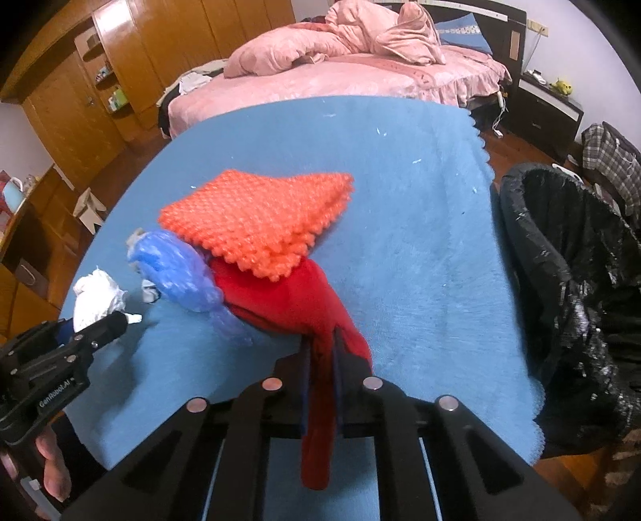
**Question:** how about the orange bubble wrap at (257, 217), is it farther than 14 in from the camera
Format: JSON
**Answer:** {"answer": false}

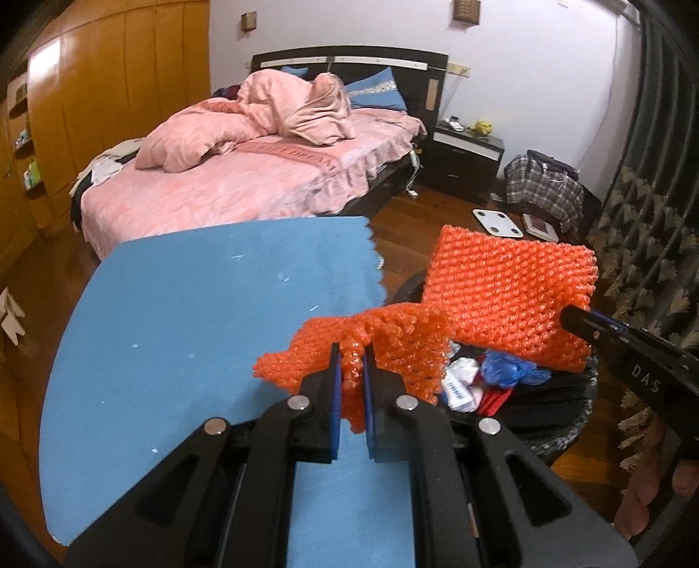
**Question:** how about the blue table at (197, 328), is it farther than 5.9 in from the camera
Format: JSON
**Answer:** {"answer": true}

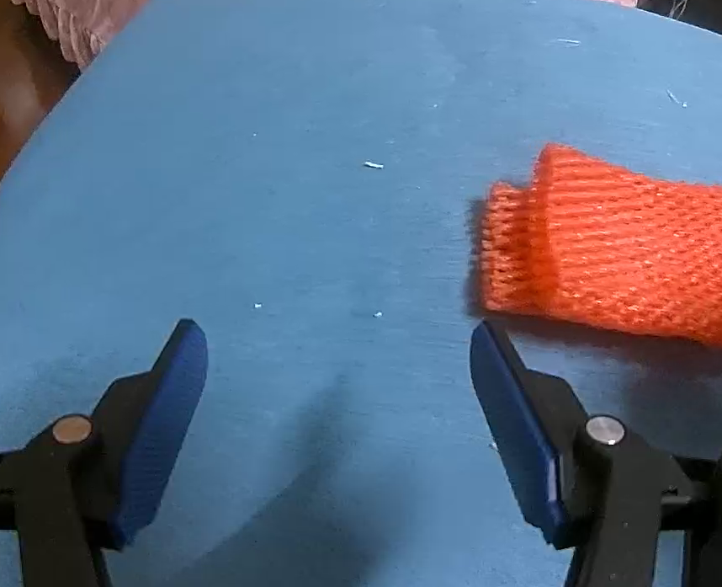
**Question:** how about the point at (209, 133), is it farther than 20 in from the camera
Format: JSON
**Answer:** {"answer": false}

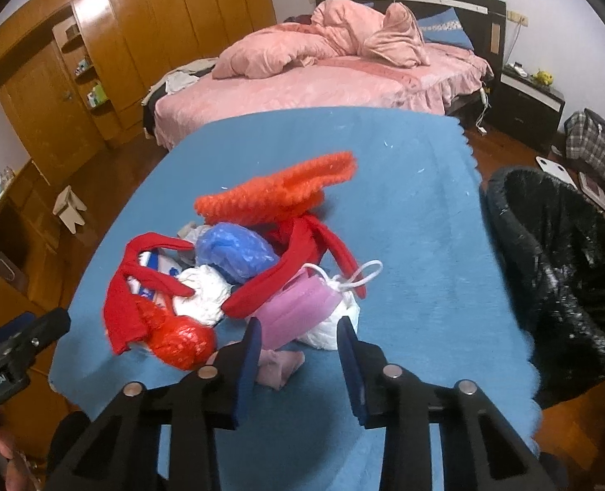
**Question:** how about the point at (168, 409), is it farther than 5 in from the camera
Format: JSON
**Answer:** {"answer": false}

